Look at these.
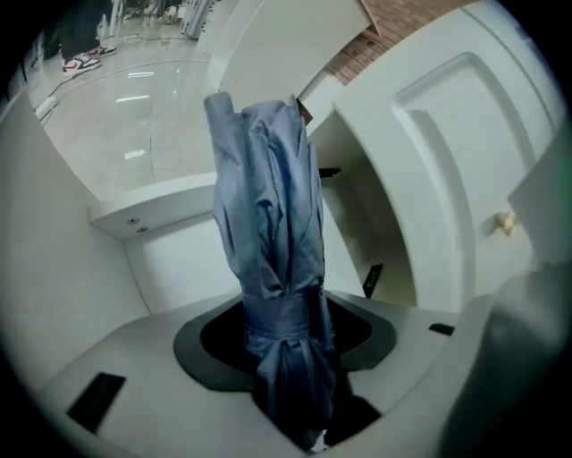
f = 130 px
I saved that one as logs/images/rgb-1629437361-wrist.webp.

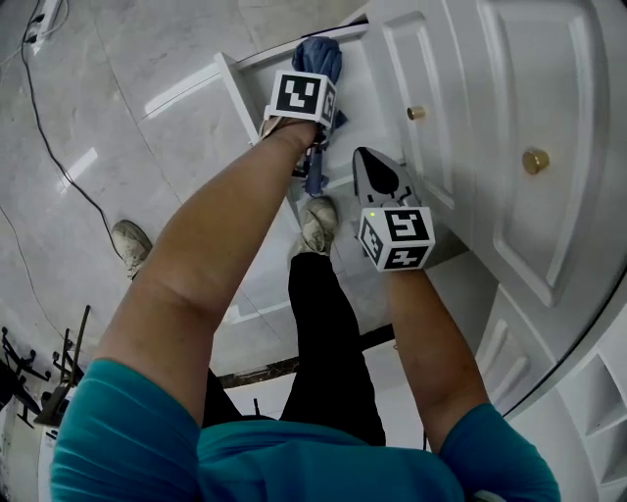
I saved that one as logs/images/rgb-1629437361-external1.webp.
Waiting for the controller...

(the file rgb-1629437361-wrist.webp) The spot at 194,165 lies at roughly 12.5 in from the camera.
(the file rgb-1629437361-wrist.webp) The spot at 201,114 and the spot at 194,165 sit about 9.9 in from each other.
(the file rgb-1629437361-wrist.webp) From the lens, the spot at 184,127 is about 12.5 in away.
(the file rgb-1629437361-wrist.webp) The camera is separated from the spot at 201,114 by 14.2 in.
